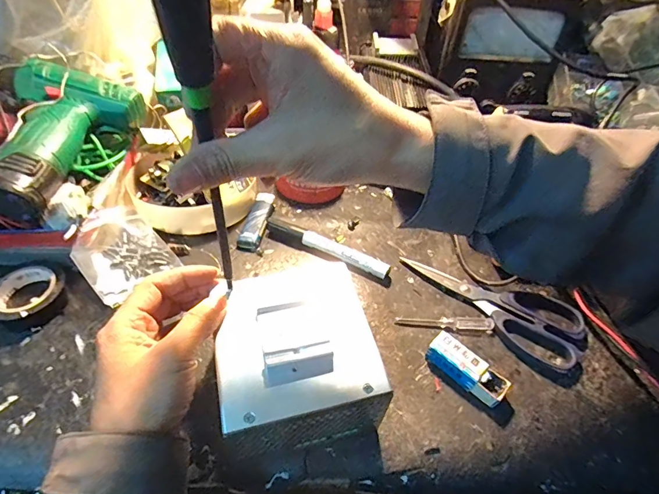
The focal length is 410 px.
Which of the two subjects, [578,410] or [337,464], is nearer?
[337,464]

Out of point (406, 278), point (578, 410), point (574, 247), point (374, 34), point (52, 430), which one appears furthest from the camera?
point (374, 34)

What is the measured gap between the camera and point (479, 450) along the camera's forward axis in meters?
0.312

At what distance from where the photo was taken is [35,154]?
357 millimetres

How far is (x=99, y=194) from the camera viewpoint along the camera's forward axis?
1.314 ft

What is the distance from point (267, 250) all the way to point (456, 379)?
22.5cm

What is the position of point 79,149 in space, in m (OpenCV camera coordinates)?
(-0.249, -0.097, 0.407)

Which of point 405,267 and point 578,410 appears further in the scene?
point 405,267

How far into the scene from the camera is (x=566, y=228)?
22.2 cm

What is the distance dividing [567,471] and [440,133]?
0.280 meters

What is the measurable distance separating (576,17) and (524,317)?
426mm

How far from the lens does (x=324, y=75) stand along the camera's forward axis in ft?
0.633

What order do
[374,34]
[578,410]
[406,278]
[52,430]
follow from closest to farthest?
[52,430] < [578,410] < [406,278] < [374,34]

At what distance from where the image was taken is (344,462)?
0.305 meters

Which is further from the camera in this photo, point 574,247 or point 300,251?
point 300,251

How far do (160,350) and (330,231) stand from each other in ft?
0.851

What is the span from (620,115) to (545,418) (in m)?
0.366

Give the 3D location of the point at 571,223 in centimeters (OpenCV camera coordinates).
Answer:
(13.1, -1.3, 22.0)

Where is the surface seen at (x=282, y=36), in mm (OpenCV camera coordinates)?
(-22, -98, 189)

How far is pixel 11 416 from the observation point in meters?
0.306

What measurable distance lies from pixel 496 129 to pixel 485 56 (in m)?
0.430

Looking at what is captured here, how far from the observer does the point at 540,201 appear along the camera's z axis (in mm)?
218

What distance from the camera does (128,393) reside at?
0.223 m
